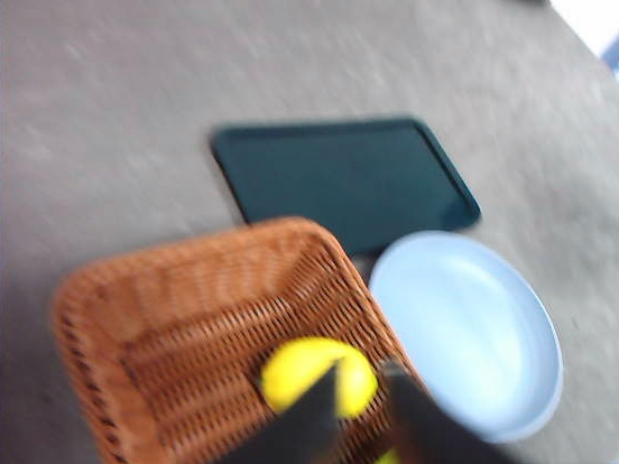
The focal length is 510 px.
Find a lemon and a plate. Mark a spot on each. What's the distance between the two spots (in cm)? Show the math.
Lemon: at (299, 363), depth ≈ 32.8 cm
Plate: at (473, 327), depth ≈ 49.2 cm
Offset across the image ≈ 14.7 cm
Depth offset = 49.2 - 32.8 = 16.4 cm
Straight-line distance = √(offset across the image² + depth offset²) = √(14.7² + 16.4²) = 22.0 cm
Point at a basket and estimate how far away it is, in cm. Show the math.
Position in the image: (167, 331)
Edges: (76, 392), (360, 279)
Apparent size = √((360 - 76)² + (392 - 279)²) = 306 px
True size ≈ 19.6 cm
Depth = focal length × true size / apparent size = 510 × 19.6 / 306 = 32.7 cm
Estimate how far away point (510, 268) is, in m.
0.54
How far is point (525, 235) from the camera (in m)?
0.60
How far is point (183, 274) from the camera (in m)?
0.34
